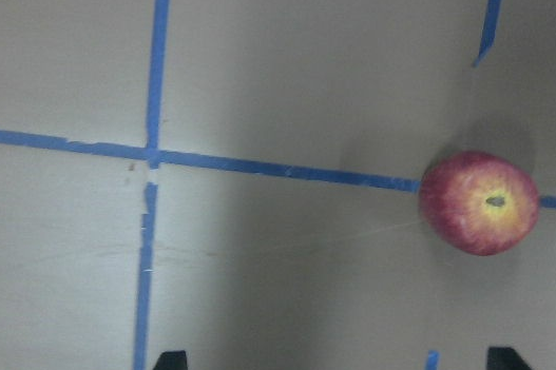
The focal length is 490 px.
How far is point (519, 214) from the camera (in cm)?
33.2
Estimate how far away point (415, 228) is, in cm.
39.2
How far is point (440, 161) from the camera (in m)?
0.385
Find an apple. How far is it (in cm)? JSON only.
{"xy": [479, 201], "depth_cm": 33.0}
